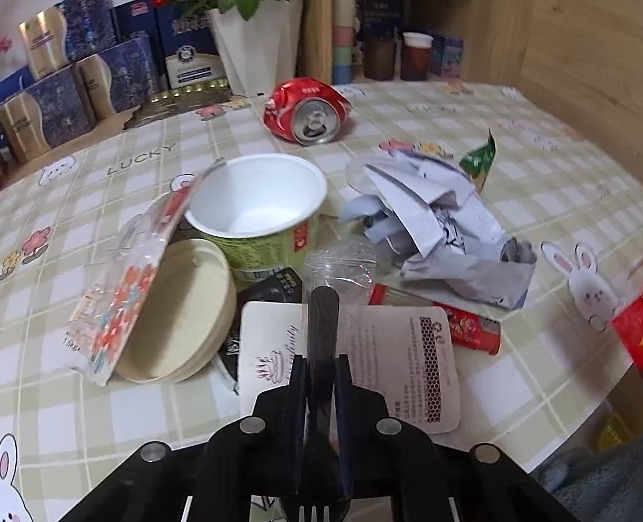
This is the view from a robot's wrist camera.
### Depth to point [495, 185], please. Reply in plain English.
The depth of point [495, 185] is 11.5 in.

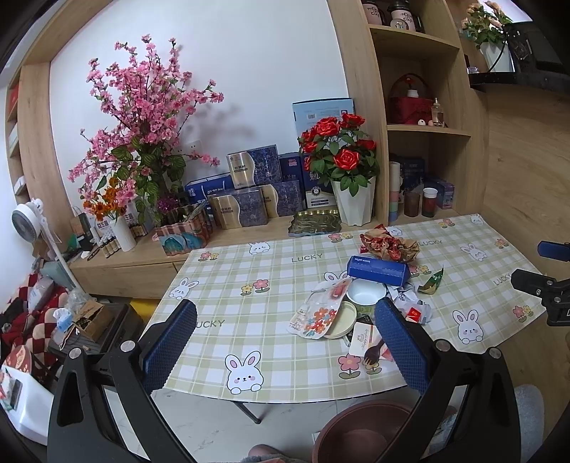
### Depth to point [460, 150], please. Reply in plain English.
The depth of point [460, 150] is 25.5 in.

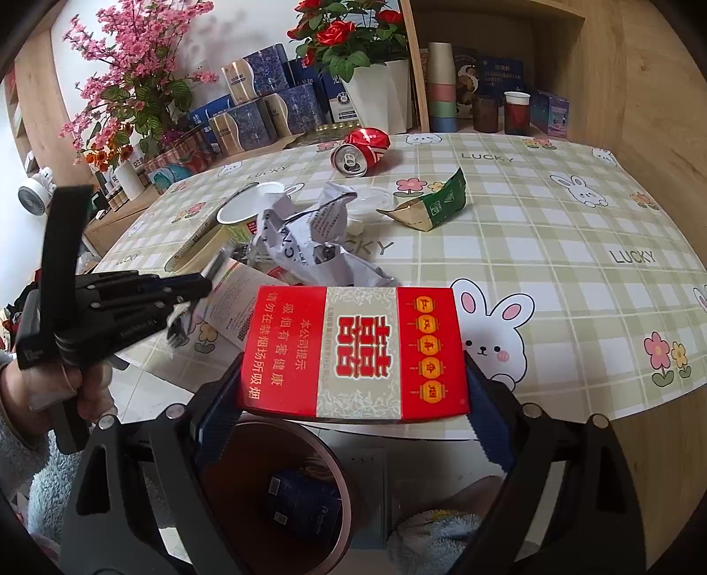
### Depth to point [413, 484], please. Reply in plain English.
The depth of point [413, 484] is 18.8 in.

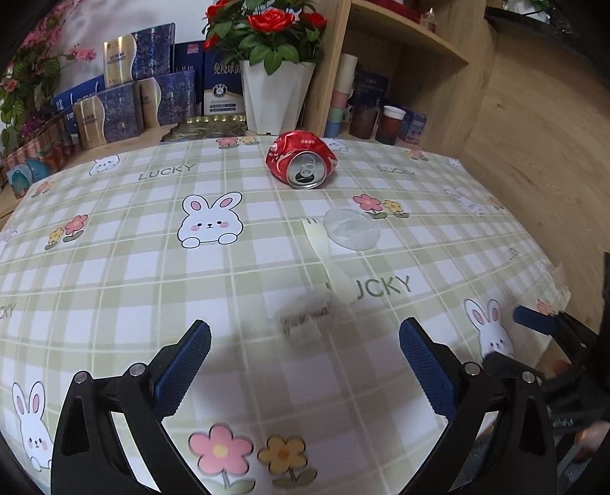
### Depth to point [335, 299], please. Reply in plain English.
The depth of point [335, 299] is 7.7 in.

